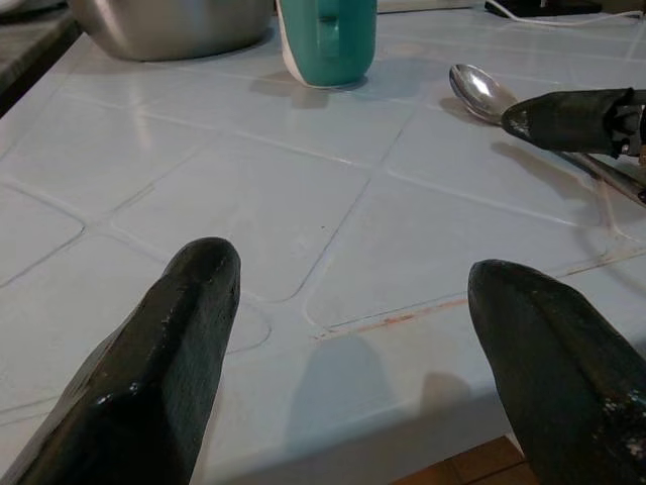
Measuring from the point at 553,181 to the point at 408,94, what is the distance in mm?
149

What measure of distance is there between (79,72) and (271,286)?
0.416m

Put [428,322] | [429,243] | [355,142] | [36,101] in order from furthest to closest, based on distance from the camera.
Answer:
1. [36,101]
2. [355,142]
3. [429,243]
4. [428,322]

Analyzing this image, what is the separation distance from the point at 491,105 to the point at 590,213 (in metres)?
0.115

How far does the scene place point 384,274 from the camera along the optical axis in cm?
16.0

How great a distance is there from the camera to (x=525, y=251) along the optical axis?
0.552 ft

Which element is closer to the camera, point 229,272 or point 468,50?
point 229,272

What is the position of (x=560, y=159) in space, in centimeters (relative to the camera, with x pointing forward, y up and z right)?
(22.9, 4.6, 13.1)

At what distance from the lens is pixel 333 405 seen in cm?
11.7

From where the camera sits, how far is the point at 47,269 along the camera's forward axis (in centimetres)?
16.8

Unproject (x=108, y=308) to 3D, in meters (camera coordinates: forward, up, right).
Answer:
(0.149, -0.025, -0.080)

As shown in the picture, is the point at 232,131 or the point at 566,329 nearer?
the point at 566,329

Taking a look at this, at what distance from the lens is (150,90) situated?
1.195ft

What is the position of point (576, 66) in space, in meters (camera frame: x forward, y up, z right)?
(0.376, 0.161, 0.230)

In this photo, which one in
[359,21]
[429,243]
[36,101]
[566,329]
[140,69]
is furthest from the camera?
[140,69]

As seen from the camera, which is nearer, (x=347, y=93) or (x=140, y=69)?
(x=347, y=93)

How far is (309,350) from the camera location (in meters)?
0.133

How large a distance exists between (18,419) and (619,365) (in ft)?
0.476

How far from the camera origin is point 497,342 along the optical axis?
87 millimetres

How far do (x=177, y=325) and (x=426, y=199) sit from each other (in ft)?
0.514

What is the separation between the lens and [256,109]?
0.308m

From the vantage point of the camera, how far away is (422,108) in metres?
0.296

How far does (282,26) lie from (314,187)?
0.587 ft
